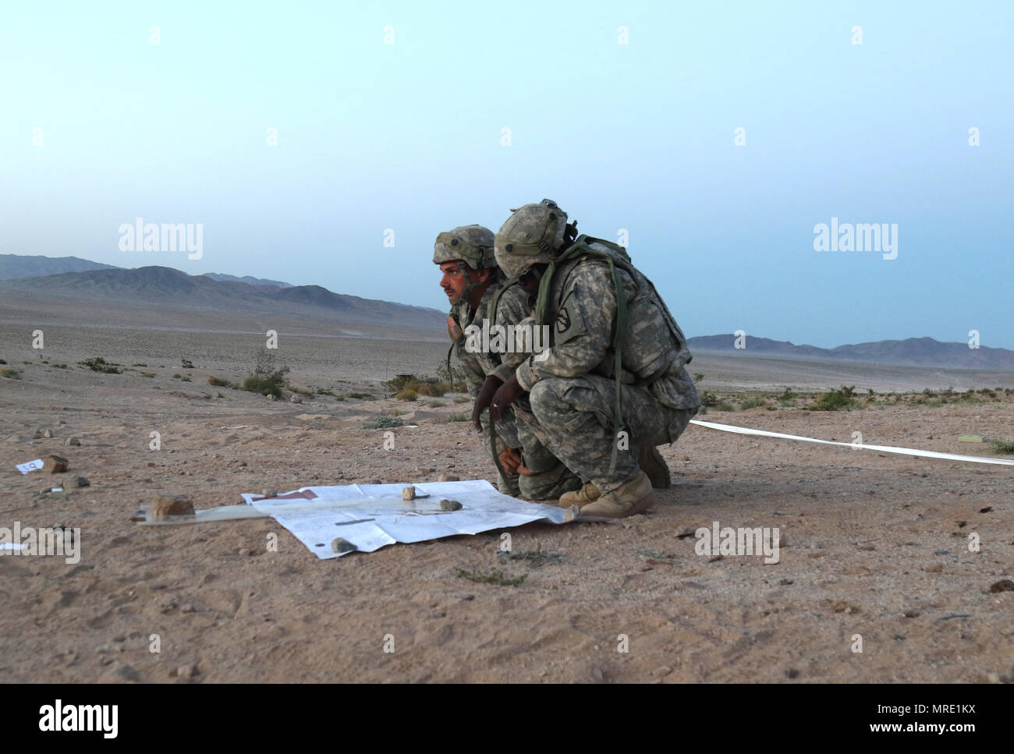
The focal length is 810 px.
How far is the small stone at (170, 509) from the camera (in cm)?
394.9
